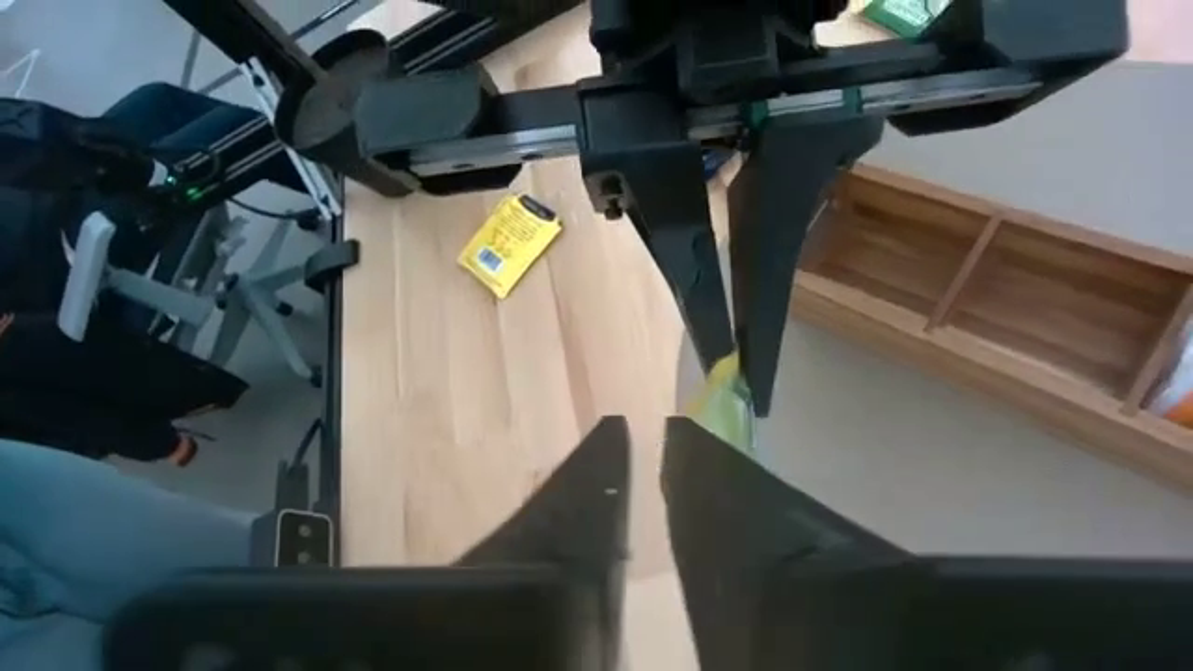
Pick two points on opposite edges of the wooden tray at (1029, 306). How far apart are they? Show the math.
True span ~ 8.2 cm
Opposite edges: (988, 391), (1062, 224)
Span in the image = sqrt((1062 - 988)**2 + (391 - 224)**2) = 183 px
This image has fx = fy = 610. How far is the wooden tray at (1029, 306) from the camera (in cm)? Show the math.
Distance = focal length * true span / span in the image = 610 * 8.2 / 183 = 27.3 cm
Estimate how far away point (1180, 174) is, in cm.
30.2
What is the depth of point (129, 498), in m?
0.77
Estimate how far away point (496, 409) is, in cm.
41.7
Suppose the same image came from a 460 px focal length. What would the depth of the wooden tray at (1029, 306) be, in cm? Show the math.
Distance = focal length * true span / span in the image = 460 * 8.2 / 183 = 20.6 cm
